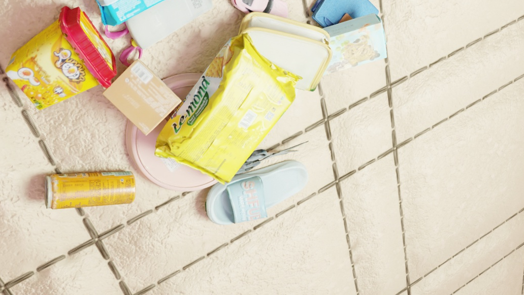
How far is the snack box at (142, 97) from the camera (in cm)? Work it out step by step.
Edges: (119, 75), (164, 119)
True span across the view ≈ 10.0 cm
Span in pixels = √((164 − 119)² + (119 − 75)²) = 63 px
Focal length ≈ 470 px
Distance = focal length × true span / span in pixels = 470 × 10.0 / 63 = 74.6 cm
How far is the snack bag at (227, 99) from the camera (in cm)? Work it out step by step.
Edges: (248, 35), (158, 156)
True span across the view ≈ 25.5 cm
Span in pixels = √((248 − 158)² + (156 − 35)²) = 151 px
Distance = focal length × true span / span in pixels = 470 × 25.5 / 151 = 79.4 cm
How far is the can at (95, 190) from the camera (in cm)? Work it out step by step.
Edges: (45, 191), (135, 187)
True span across the view ≈ 15.4 cm
Span in pixels = √((135 − 45)² + (191 − 187)²) = 90 px
Distance = focal length × true span / span in pixels = 470 × 15.4 / 90 = 80.4 cm
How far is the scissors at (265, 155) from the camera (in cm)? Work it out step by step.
Edges: (237, 171), (307, 141)
True span across the view ≈ 15.5 cm
Span in pixels = √((307 − 237)² + (171 − 141)²) = 76 px
Distance = focal length × true span / span in pixels = 470 × 15.5 / 76 = 95.9 cm
